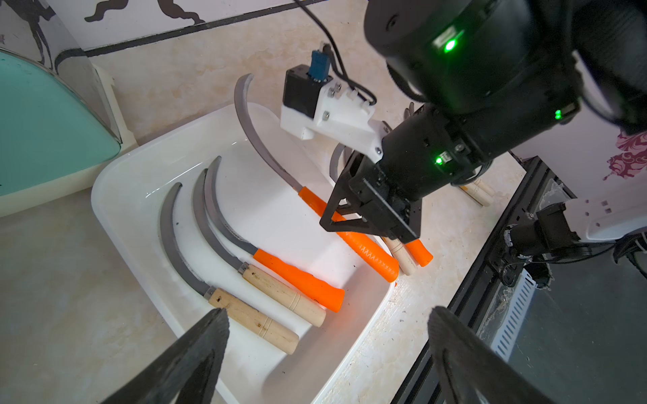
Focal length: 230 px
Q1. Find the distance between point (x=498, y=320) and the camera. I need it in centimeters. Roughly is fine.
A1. Somewhere near 42 cm.

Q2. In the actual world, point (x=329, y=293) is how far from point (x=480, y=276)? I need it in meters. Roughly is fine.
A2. The distance is about 0.32 m.

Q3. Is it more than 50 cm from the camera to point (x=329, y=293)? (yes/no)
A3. no

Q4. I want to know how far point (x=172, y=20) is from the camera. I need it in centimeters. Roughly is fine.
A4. Approximately 46 cm.

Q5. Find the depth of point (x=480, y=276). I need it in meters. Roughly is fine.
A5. 0.45 m.

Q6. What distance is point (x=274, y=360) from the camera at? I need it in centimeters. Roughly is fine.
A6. Its depth is about 30 cm.

